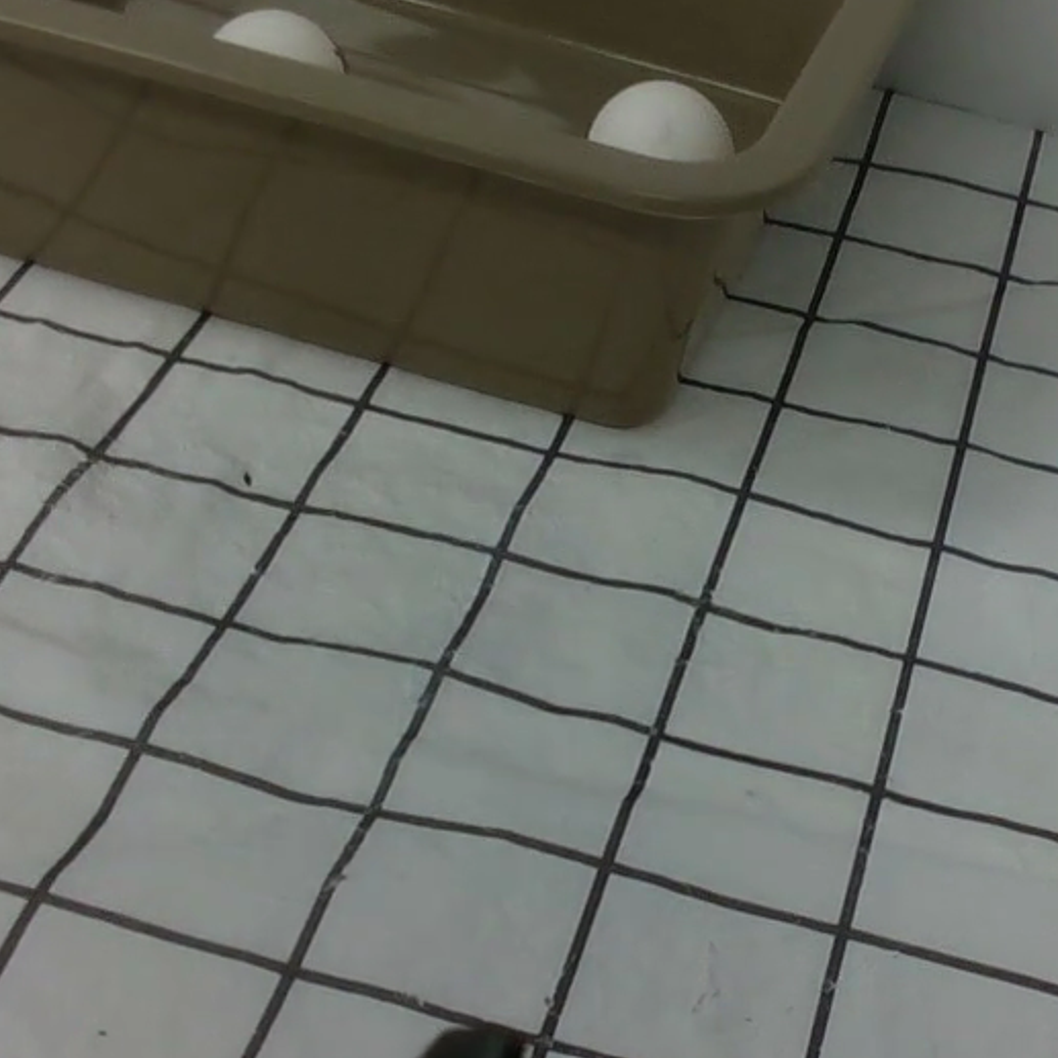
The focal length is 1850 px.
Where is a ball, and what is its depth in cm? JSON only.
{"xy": [662, 121], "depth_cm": 48.3}
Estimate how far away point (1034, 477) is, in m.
0.463
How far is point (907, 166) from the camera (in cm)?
55.6
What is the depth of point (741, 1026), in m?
0.339
